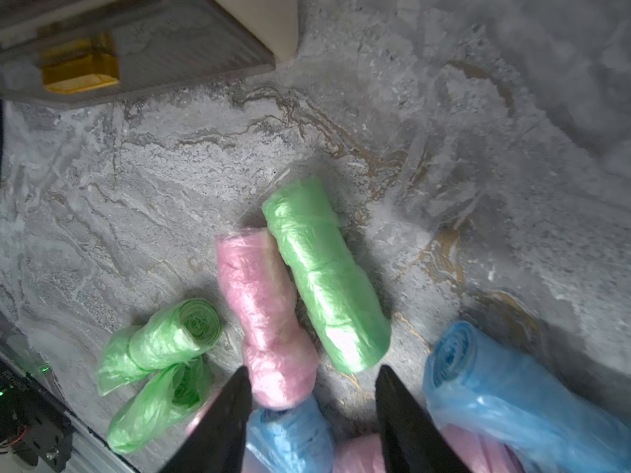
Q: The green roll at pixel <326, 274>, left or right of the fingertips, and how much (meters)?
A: 0.005 meters right
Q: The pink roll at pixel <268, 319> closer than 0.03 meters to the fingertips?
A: Nope
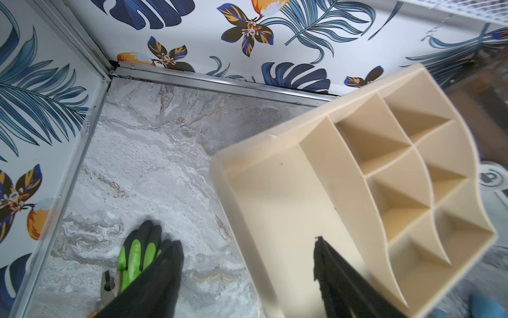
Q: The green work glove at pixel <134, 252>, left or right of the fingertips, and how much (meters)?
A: 0.199 meters left
